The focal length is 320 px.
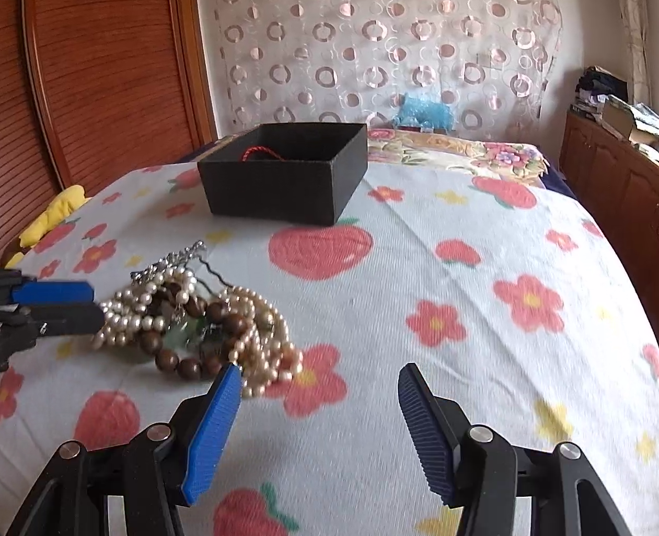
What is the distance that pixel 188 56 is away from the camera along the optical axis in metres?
1.10

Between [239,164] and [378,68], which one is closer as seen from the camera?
[239,164]

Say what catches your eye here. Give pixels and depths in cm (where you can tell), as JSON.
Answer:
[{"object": "cloth-covered table", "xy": [478, 356], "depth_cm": 15.6}, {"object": "bed", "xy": [458, 147], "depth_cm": 120.4}, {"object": "yellow soft toy", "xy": [53, 212], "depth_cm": 50.1}, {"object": "red cord bracelet", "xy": [262, 153]}, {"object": "wooden cabinet", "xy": [646, 199]}]

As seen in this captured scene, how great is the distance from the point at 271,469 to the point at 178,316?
9.6 centimetres

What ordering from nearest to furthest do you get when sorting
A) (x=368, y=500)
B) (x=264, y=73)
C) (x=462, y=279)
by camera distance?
(x=368, y=500) → (x=462, y=279) → (x=264, y=73)

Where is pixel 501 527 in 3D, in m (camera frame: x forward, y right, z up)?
(0.041, 0.035, -0.050)

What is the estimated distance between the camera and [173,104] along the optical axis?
110.7cm

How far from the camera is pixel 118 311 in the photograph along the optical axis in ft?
0.57

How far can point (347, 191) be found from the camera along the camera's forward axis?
281 mm

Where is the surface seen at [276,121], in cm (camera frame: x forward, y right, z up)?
(211.2, -37.1, 104.9)

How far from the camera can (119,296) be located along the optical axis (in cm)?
18.7

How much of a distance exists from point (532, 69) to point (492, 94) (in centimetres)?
34.3

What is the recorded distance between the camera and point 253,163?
244mm

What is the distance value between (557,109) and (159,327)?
2317 mm

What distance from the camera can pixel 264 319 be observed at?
179 millimetres

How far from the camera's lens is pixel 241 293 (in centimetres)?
20.4

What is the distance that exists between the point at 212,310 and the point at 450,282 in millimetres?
149

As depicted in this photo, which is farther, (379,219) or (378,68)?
(378,68)
